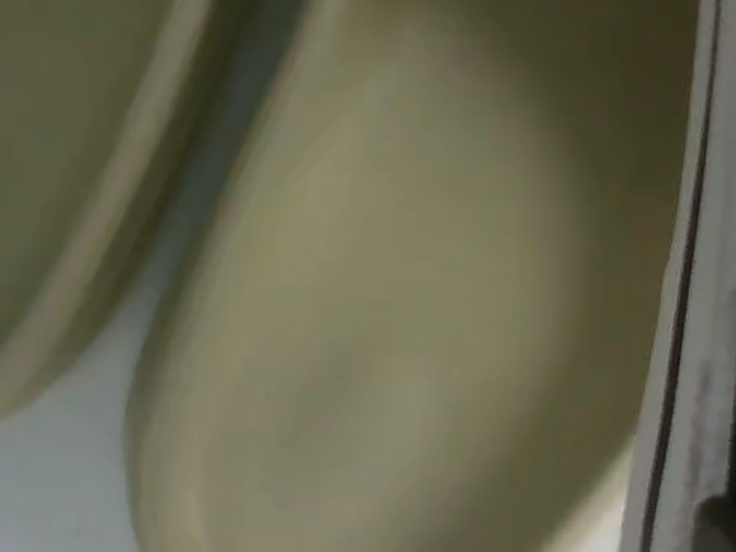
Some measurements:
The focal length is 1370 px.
Operator: How far back from the lens is the point at x=37, y=100?
A) 13.0 centimetres
B) 25.3 centimetres
Robot: B) 25.3 centimetres
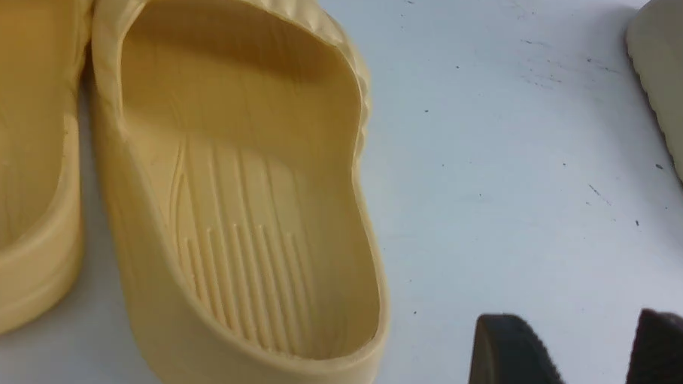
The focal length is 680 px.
Operator: How far back from the lens is the point at x=532, y=309?
A) 29.2 centimetres
B) 10.6 centimetres
C) 17.6 centimetres
Robot: A) 29.2 centimetres
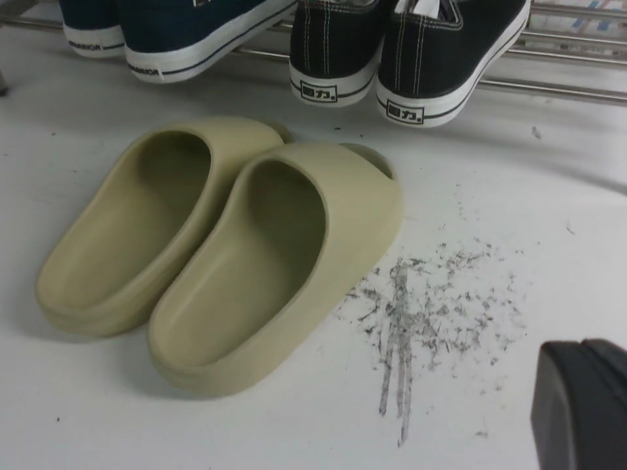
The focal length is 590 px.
Operator: How far back from the lens is the point at x=453, y=144?
A) 13.8 centimetres
B) 54.8 centimetres
C) 109.3 centimetres
D) 27.5 centimetres
Robot: B) 54.8 centimetres
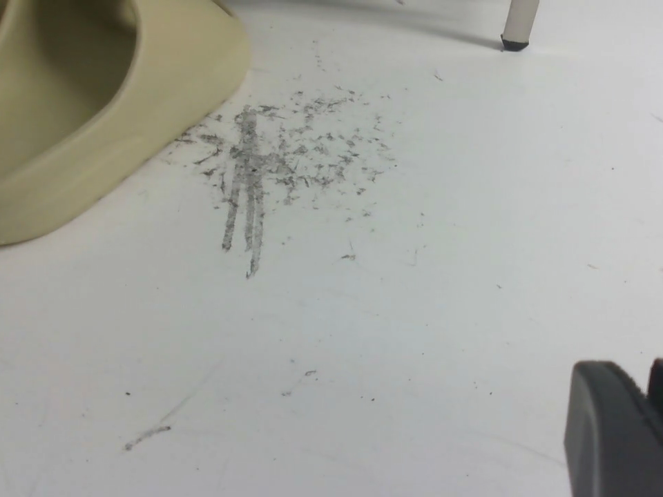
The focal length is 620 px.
Operator: How far back from the lens is the point at x=29, y=358?
A) 25.8 centimetres
B) 51.6 centimetres
Robot: A) 25.8 centimetres
